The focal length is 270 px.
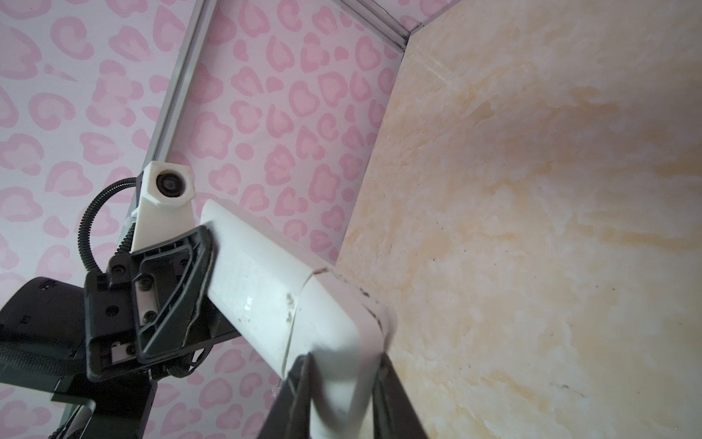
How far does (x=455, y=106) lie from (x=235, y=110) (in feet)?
1.39

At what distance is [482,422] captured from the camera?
26.2 cm

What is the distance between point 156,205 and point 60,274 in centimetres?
45.6

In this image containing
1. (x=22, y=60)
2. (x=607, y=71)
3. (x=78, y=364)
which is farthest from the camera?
(x=22, y=60)

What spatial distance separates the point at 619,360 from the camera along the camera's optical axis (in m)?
0.20

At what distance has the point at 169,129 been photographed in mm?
464

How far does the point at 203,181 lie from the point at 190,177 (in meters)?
0.36

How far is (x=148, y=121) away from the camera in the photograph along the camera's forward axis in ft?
1.58

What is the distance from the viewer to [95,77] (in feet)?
1.44

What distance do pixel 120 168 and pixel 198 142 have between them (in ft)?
0.46

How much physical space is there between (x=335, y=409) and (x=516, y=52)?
42.5 centimetres

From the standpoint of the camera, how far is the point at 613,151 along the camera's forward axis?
23.7cm

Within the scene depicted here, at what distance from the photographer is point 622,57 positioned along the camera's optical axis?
252 mm

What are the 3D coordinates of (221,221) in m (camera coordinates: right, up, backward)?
(-0.072, -0.001, -0.145)

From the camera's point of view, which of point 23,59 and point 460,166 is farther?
point 23,59

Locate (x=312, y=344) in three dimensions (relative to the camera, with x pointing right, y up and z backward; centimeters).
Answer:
(-1.4, -4.3, -9.7)

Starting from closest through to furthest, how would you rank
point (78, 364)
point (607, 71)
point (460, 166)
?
point (78, 364) < point (607, 71) < point (460, 166)

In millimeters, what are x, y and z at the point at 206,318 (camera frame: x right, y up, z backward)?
(-96, -62, -173)

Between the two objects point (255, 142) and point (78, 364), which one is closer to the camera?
point (78, 364)

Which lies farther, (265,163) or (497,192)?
(265,163)

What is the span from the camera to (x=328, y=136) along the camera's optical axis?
2.103ft

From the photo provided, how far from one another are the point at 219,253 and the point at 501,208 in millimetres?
292

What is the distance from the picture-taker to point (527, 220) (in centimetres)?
28.0
